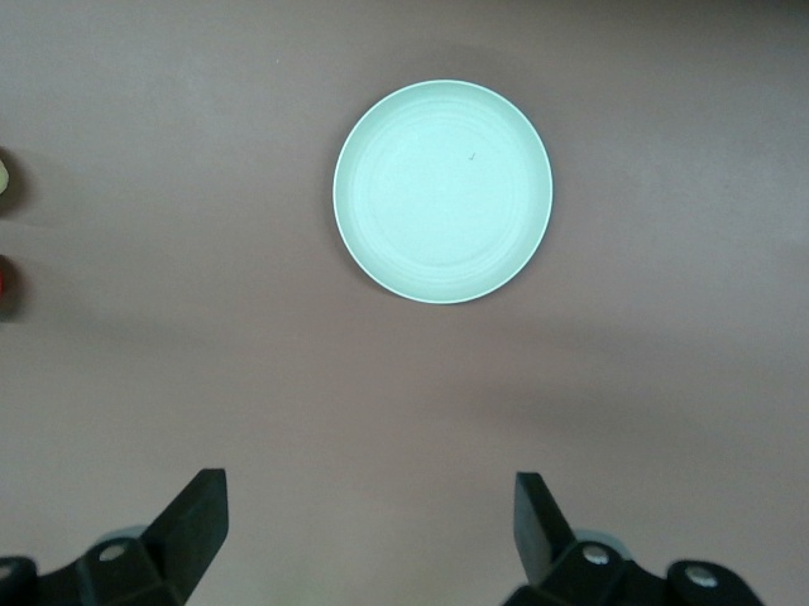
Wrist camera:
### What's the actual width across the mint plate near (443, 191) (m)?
0.227

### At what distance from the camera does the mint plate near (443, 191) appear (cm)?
51.8

